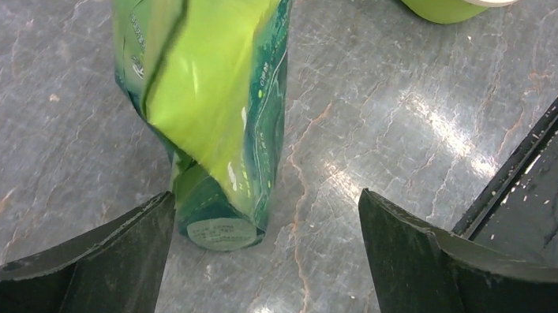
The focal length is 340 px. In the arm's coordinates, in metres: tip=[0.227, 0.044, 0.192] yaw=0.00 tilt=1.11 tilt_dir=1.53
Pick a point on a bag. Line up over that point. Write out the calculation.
Bag: at (203, 16)
Where the gripper would land: (261, 210)
Offset right in the picture ≈ -0.022 m
Offset up in the picture ≈ 0.042 m
Picture right, in the arm's axes = (cos(yaw), sin(yaw)) = (cos(0.00), sin(0.00)) = (1.000, 0.000)
Picture up, in the arm's axes = (-sin(yaw), cos(yaw)) = (0.000, 1.000)
Move = offset right × picture right + offset up × picture up = -0.022 × (1.000, 0.000) + 0.042 × (0.000, 1.000) = (-0.022, 0.042) m
Goal = tip + move = (0.227, 0.044) + (-0.022, 0.042) = (0.205, 0.086) m
Distance to move = √((-0.022)² + 0.042²) = 0.047 m
Lined up before moving (within 0.02 m)? 0.047 ≥ 0.02, so no
